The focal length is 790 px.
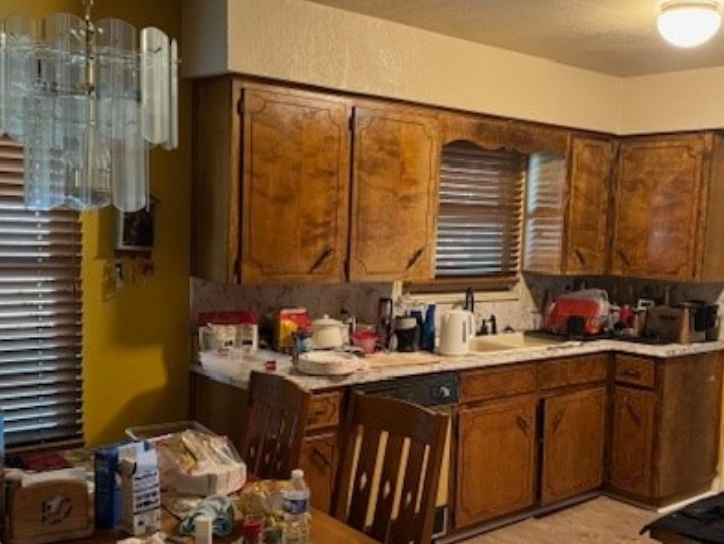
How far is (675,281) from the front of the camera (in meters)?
4.39

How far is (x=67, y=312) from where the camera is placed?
10.7 feet

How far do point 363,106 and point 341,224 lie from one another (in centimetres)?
54

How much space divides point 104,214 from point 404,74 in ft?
4.78

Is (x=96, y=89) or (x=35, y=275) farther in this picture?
(x=35, y=275)

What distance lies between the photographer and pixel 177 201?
11.5 ft

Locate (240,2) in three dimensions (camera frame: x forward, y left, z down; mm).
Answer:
(3177, 465, -1044)

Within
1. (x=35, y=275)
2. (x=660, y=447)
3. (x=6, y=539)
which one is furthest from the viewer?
(x=660, y=447)

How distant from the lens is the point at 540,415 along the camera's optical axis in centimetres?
401

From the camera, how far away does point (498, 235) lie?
4.63 meters

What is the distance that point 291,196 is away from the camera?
11.2 ft

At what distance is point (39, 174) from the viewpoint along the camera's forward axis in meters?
2.01

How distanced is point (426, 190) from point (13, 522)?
8.13 feet

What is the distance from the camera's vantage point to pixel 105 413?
3375 mm

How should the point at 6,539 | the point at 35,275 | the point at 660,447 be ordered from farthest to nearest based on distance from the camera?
1. the point at 660,447
2. the point at 35,275
3. the point at 6,539

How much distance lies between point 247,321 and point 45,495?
68.7 inches

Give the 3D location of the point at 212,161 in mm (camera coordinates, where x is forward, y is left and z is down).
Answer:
(3396, 614, -458)

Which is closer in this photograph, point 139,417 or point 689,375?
point 139,417

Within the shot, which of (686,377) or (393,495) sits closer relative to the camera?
(393,495)

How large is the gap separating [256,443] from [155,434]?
315 mm

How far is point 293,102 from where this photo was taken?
3.39 metres

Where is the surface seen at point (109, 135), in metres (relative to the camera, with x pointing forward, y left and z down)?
(2.01, 0.61, -0.33)

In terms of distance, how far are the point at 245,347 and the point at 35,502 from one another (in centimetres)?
170
